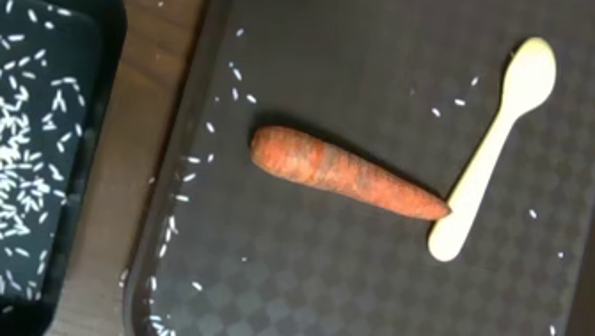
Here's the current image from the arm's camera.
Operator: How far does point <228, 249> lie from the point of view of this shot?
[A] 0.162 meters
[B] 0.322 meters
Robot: B
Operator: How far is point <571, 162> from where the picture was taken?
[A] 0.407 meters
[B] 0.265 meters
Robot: A
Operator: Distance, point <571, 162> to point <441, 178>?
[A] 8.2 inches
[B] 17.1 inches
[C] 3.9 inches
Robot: C
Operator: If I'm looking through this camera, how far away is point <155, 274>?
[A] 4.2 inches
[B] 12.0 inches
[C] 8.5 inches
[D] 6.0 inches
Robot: B
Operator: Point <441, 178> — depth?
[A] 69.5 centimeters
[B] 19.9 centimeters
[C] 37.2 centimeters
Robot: C
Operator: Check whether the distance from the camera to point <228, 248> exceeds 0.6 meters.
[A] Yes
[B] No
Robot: B
